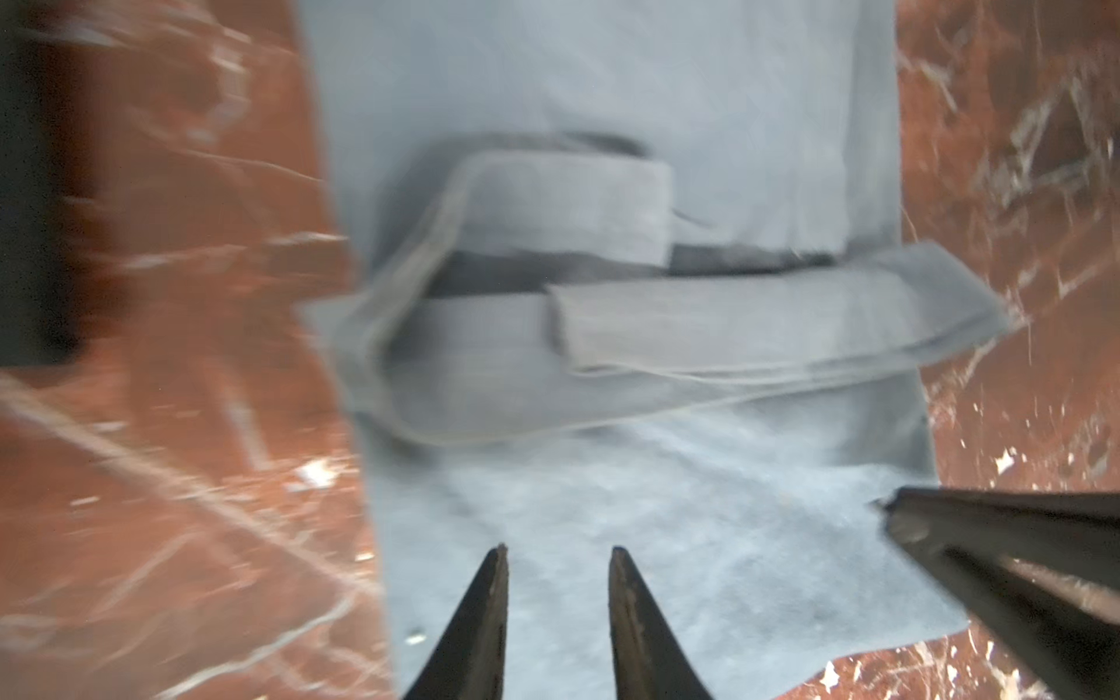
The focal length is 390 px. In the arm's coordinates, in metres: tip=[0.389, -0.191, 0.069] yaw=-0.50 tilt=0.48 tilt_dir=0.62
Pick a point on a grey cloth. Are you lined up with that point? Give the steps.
Grey cloth: at (744, 487)
Spot straight below the gripper: (528, 503)
Error right in the picture ≈ 0.079 m
Error up in the picture ≈ 0.001 m
Picture right, in the arm's axes = (cos(yaw), sin(yaw)) = (cos(-0.50), sin(-0.50)) = (0.878, -0.479)
Picture up, in the arm's axes = (-sin(yaw), cos(yaw)) = (0.479, 0.878)
Move = error right × picture right + error up × picture up = 0.079 × (0.878, -0.479) + 0.001 × (0.479, 0.878) = (0.070, -0.037) m
Target = tip + move = (0.389, -0.191) + (0.070, -0.037) = (0.459, -0.228) m
Distance to move = √(0.070² + (-0.037)²) = 0.079 m
Lined up (within 0.02 m)? 0.079 ≥ 0.02, so no
